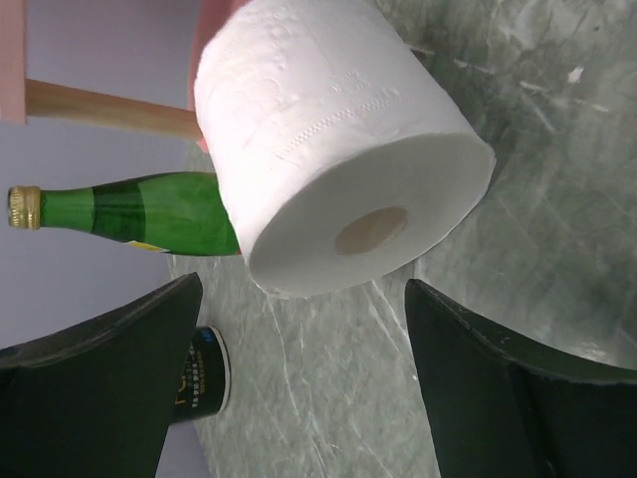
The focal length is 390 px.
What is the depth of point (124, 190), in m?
0.28
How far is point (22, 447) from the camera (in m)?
0.06
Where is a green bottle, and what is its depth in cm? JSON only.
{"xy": [171, 213], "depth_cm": 28.2}
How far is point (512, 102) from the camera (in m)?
0.17
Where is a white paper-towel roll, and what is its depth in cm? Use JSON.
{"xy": [348, 159], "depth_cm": 12.3}
